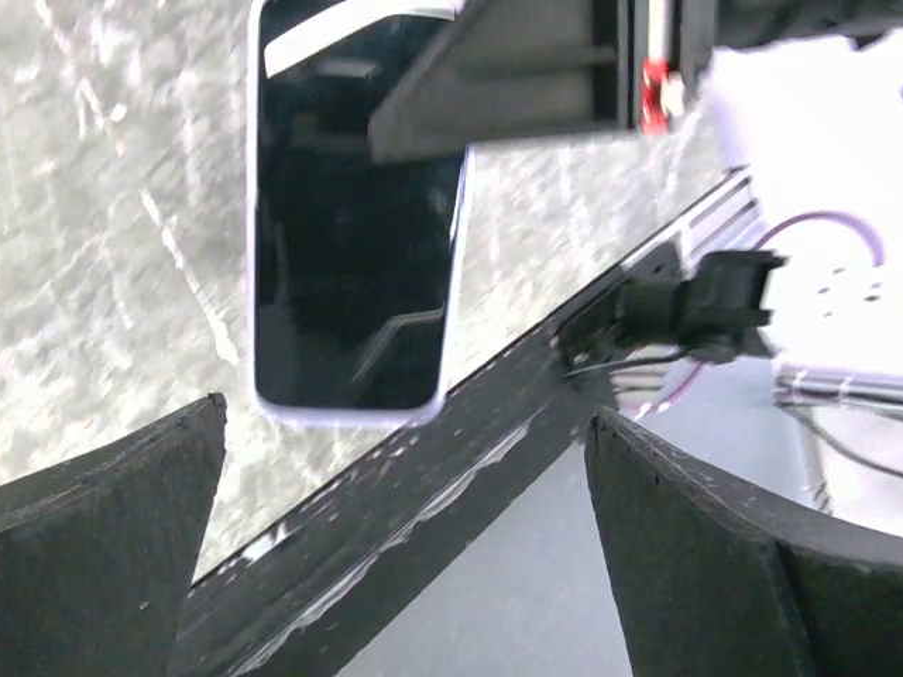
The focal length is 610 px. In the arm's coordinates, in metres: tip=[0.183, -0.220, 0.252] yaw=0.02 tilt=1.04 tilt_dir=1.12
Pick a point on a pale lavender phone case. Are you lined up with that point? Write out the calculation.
Pale lavender phone case: pixel (344, 413)
Spot straight below the gripper: (262, 387)
Error right in the picture: about 0.029 m
Error up in the picture: about -0.011 m
Picture right, in the arm's axes = (cos(yaw), sin(yaw)) = (cos(0.02), sin(0.02)) = (1.000, 0.020)
Picture up, in the arm's axes = (-sin(yaw), cos(yaw)) = (-0.020, 1.000)
Move = error right * picture right + error up * picture up = 0.029 * (1.000, 0.020) + (-0.011) * (-0.020, 1.000) = (0.029, -0.010) m
Target = tip + move = (0.183, -0.220) + (0.029, -0.010) = (0.212, -0.230) m
Length of the move = sqrt(0.029^2 + (-0.010)^2) = 0.031 m
Lined up (within 0.02 m)? 0.031 >= 0.02, so no
